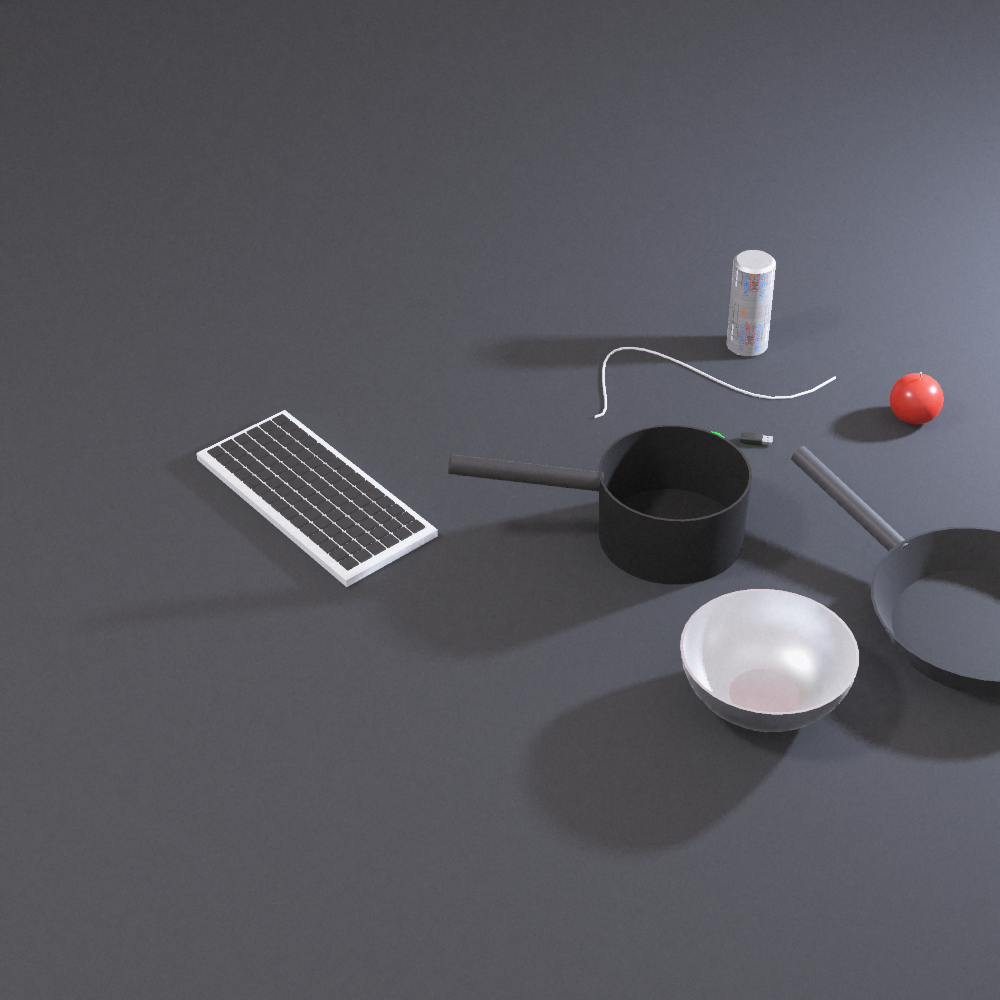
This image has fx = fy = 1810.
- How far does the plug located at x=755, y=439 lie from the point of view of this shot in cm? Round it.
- The plug located at x=755, y=439 has a depth from the camera of 220cm.
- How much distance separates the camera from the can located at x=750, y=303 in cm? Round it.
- The can located at x=750, y=303 is at a depth of 229cm.
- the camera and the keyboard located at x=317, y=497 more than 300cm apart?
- nope
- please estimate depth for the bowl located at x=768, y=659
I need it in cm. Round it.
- The distance between the lens and the bowl located at x=768, y=659 is 191cm.
